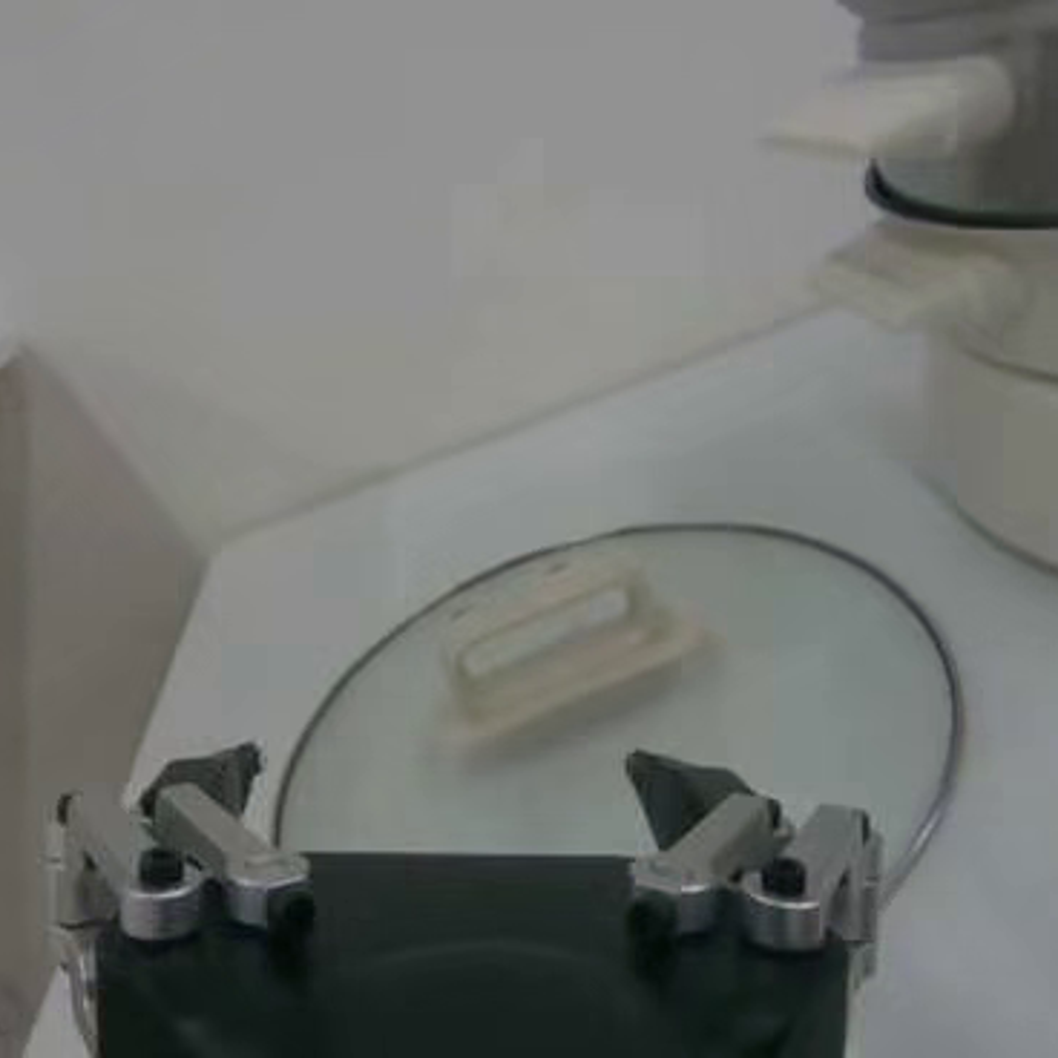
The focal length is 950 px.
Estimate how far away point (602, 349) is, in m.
0.67
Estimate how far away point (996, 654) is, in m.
0.34
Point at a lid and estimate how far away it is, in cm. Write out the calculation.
Location: (708, 645)
Edge pixels: (346, 677), (957, 713)
Apparent span = sqrt((957 - 346)^2 + (713 - 677)^2) = 612 px
Physical span ≈ 27.3 cm
Distance = focal length * physical span / apparent span = 950 * 27.3 / 612 = 42.4 cm
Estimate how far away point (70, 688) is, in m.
0.80
